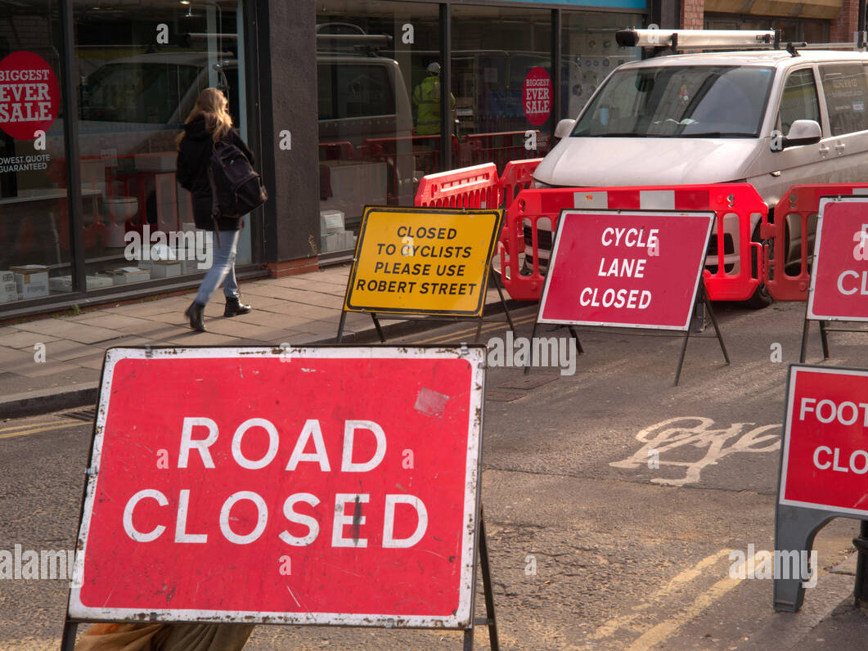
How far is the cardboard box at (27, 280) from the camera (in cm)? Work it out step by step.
Edge pixels: (10, 268), (48, 268)
Physical span ≈ 32.9 cm
Span in pixels = 48 − 10 = 38 px
Focal length ≈ 1230 px
Distance from the camera = focal length × physical span / span in pixels = 1230 × 32.9 / 38 = 1064.9 cm
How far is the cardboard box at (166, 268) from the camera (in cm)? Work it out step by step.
Edge pixels: (150, 271), (182, 267)
Physical span ≈ 30.5 cm
Span in pixels = √((182 − 150)² + (271 − 267)²) = 32 px
Distance from the camera = focal length × physical span / span in pixels = 1230 × 30.5 / 32 = 1172.3 cm
